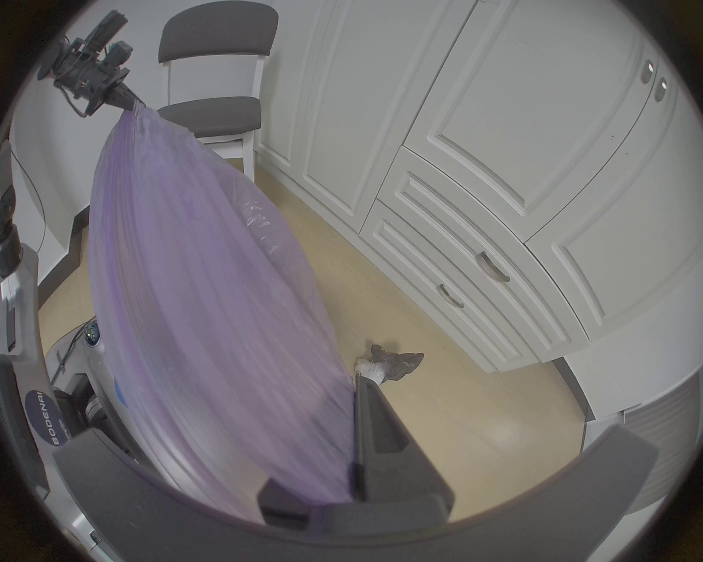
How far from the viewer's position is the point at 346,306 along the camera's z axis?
2.113ft

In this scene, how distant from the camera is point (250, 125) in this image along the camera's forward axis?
309 millimetres

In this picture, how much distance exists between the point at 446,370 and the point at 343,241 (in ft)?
2.16

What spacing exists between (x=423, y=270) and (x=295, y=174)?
65.5cm

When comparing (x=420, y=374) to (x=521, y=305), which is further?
(x=420, y=374)

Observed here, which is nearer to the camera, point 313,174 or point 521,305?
point 521,305

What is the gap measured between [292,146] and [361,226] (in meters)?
0.45

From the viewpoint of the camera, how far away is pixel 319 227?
796 mm

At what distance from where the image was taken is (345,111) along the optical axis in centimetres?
44.5

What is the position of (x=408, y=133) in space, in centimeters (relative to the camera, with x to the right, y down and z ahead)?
(14.4, -37.4, 39.4)

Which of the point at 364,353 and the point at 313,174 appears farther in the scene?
the point at 313,174

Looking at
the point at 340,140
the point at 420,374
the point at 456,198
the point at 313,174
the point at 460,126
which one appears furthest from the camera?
the point at 313,174

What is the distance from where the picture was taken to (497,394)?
0.63 meters

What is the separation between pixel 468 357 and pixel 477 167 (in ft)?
2.30

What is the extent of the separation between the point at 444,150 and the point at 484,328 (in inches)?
22.02

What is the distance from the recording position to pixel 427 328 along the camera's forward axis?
700 mm

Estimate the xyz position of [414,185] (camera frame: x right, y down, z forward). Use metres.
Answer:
(0.171, -0.260, 0.467)

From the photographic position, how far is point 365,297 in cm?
68.5

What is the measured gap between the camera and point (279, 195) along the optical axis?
83.2 centimetres

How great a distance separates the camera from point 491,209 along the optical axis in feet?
1.22

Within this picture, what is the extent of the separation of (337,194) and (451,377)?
2.646ft

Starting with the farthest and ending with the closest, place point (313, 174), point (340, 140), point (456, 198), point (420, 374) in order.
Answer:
1. point (313, 174)
2. point (420, 374)
3. point (340, 140)
4. point (456, 198)

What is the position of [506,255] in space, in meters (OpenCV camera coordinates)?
(0.395, -0.067, 0.398)
